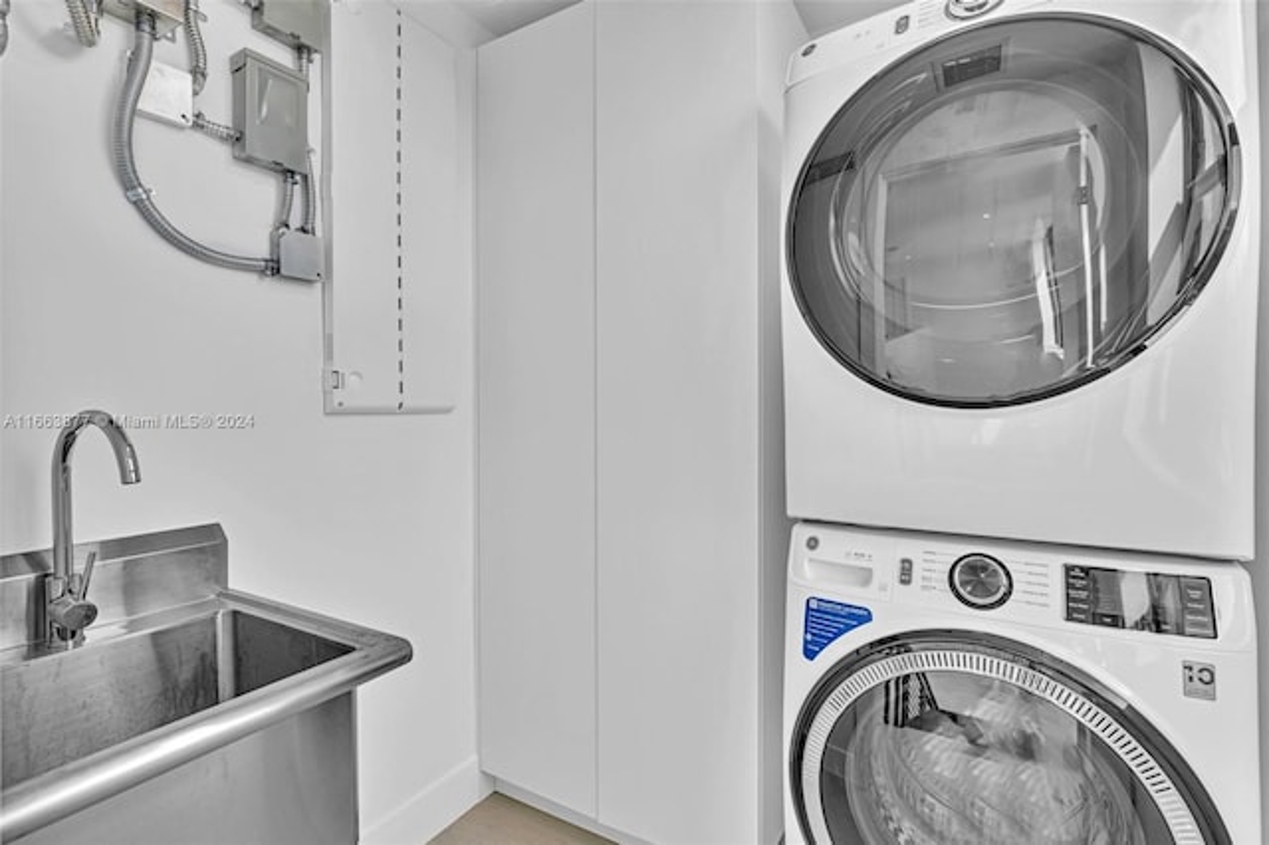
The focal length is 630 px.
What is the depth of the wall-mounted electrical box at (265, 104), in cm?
142.5
